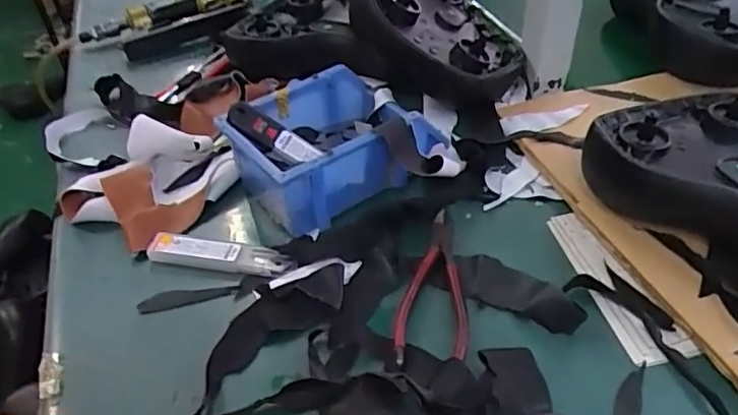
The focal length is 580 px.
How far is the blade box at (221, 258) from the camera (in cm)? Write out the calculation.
Opposite edges: (149, 245), (293, 266)
Physical span: about 12.1 cm
Span in pixels = sqrt((293 - 149)^2 + (266 - 245)^2) = 146 px
Depth = focal length * physical span / span in pixels = 580 * 12.1 / 146 = 48.1 cm
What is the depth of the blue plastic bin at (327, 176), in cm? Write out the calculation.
Opposite edges: (255, 200), (422, 115)
Physical span: about 17.3 cm
Span in pixels = sqrt((422 - 255)^2 + (200 - 115)^2) = 187 px
Depth = focal length * physical span / span in pixels = 580 * 17.3 / 187 = 53.7 cm
